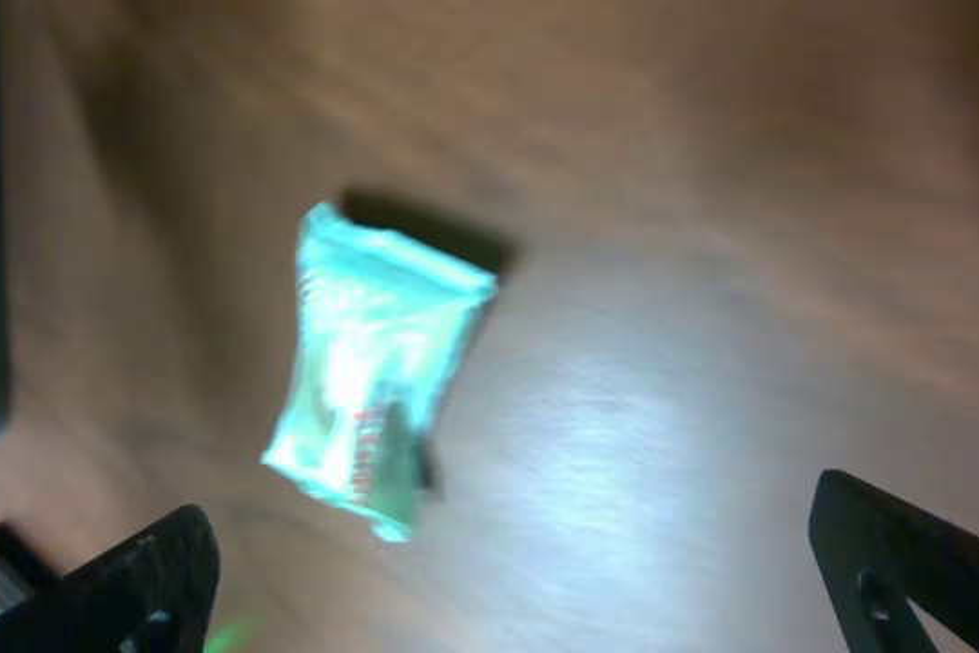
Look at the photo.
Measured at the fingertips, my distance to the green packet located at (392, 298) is 13.1 cm.
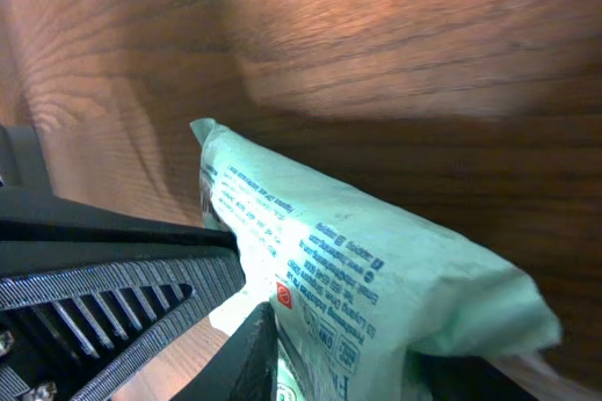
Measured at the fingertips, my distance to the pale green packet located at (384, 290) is 3.4 cm.
